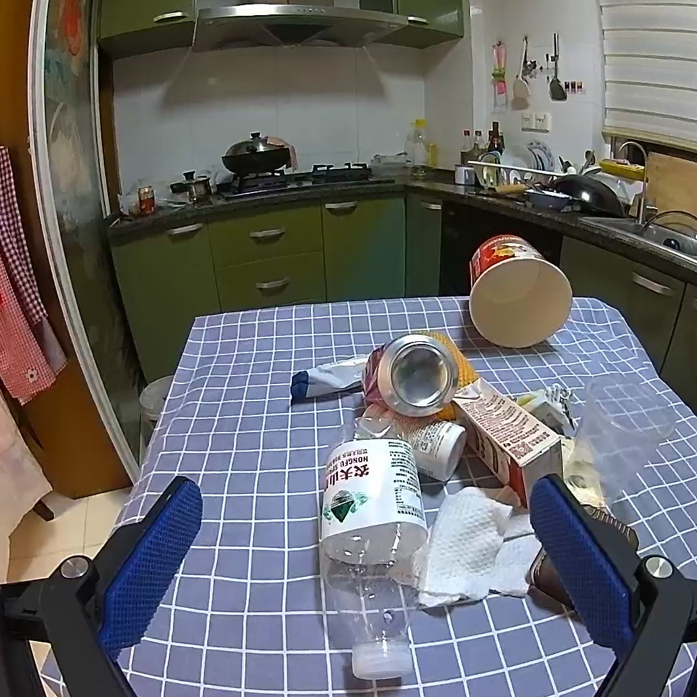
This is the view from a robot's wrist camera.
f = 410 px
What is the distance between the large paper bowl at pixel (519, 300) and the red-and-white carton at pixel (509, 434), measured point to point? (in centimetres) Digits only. 25.2
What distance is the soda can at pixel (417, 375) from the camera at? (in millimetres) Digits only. 307
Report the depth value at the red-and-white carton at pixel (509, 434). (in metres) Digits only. 0.281
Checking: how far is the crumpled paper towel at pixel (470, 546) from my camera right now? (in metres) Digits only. 0.249
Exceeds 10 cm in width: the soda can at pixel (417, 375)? no
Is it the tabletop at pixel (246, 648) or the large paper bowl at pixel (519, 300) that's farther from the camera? large paper bowl
